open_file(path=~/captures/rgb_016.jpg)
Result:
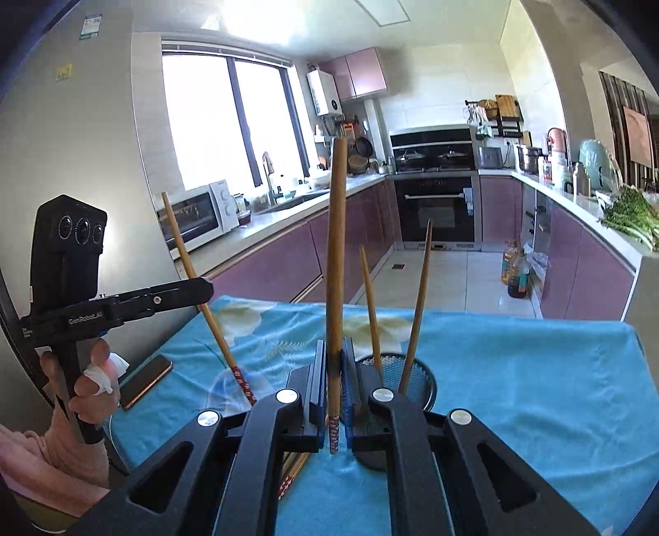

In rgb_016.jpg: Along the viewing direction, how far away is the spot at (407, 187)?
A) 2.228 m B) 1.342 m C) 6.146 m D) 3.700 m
A)

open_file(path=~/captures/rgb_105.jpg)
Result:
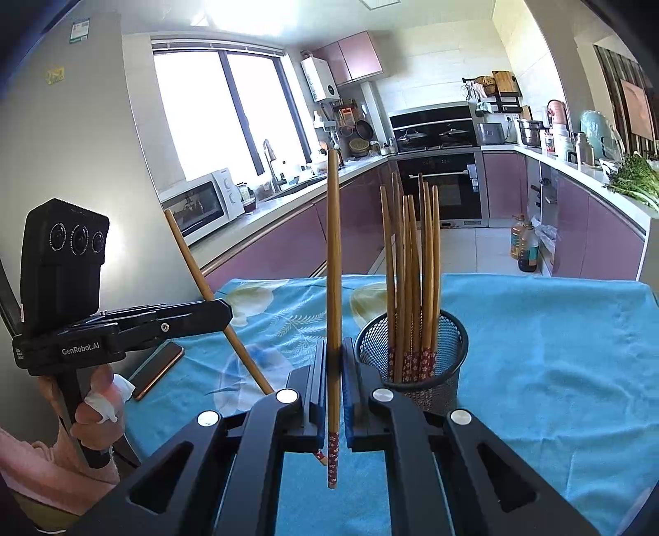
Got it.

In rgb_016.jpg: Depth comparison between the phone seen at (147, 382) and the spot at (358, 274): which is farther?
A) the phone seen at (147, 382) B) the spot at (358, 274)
B)

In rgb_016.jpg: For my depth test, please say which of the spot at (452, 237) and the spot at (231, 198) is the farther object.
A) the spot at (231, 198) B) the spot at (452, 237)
B)

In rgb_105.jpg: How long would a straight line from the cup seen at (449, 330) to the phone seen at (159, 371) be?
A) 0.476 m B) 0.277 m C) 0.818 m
A)

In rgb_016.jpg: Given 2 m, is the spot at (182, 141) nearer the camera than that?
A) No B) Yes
B)

